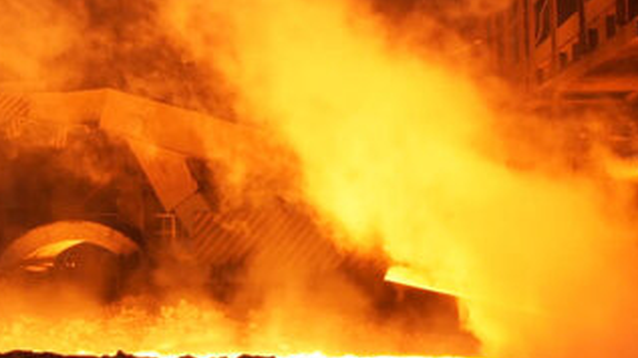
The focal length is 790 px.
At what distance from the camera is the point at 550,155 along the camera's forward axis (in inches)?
267

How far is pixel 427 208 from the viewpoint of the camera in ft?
25.7

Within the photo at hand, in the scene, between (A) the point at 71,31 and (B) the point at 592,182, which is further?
(A) the point at 71,31

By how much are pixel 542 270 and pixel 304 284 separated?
85.8 inches

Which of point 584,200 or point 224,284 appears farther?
point 224,284

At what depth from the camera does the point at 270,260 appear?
7.61m

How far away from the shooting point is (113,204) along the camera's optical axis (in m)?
10.2

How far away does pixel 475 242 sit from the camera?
7600 millimetres

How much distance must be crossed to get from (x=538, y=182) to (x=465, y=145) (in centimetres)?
90

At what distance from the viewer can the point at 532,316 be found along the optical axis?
6547 millimetres

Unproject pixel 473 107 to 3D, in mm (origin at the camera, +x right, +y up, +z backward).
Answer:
(1531, 713, -7874)

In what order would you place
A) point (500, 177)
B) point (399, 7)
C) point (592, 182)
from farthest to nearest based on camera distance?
point (399, 7) → point (500, 177) → point (592, 182)

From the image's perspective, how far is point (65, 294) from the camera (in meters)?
7.48

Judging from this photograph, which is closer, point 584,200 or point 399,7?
point 584,200

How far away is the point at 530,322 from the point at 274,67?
11.6 ft

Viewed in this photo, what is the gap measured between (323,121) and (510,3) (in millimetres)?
2157

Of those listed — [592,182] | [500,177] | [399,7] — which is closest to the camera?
[592,182]

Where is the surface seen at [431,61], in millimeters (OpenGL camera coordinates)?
(1198, 1257, -8414)

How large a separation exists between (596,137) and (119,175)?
5.94 m

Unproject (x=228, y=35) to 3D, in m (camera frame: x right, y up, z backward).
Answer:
(-0.97, 1.55, -8.37)

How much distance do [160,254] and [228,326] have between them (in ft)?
4.08

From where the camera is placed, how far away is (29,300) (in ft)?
24.2

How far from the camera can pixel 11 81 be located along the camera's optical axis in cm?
861
